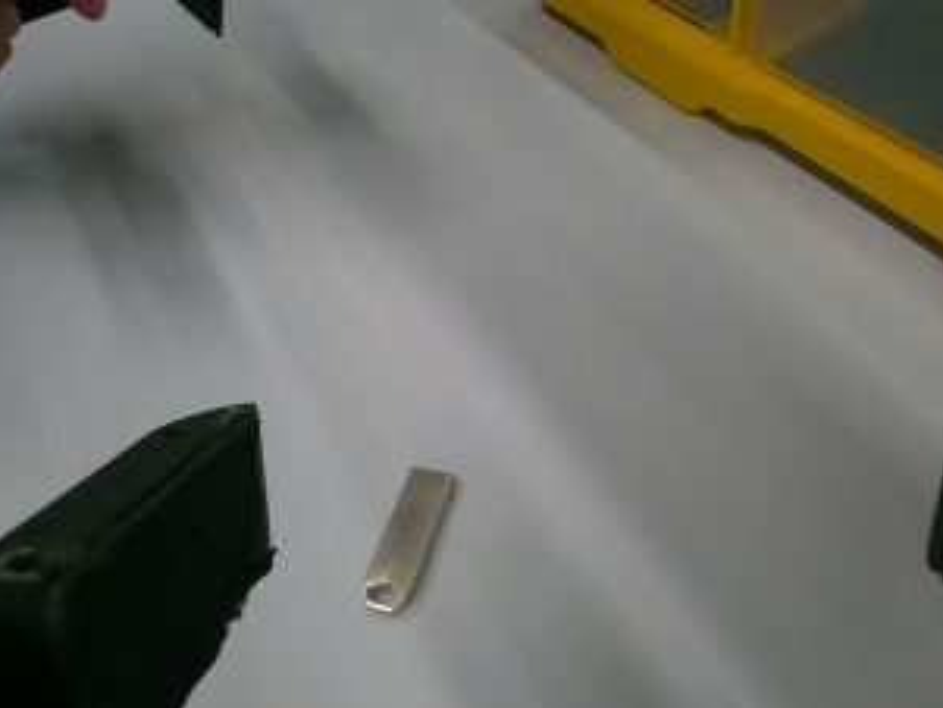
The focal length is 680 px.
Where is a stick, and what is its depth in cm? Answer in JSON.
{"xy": [408, 537], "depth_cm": 17.3}
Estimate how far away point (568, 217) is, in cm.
23.8
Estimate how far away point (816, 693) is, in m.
0.143
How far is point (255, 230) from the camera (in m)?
0.257
